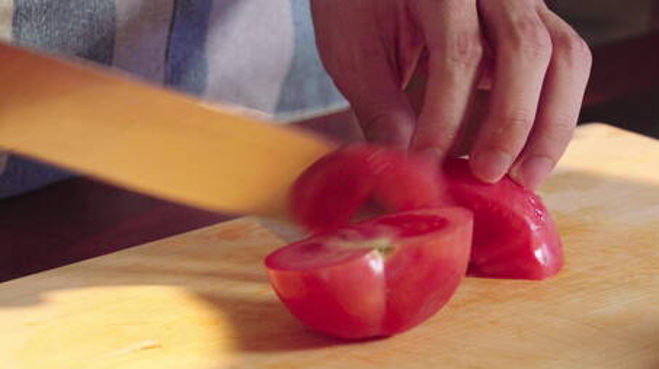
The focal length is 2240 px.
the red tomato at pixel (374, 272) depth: 81 centimeters
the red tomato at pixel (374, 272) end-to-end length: 7 centimeters
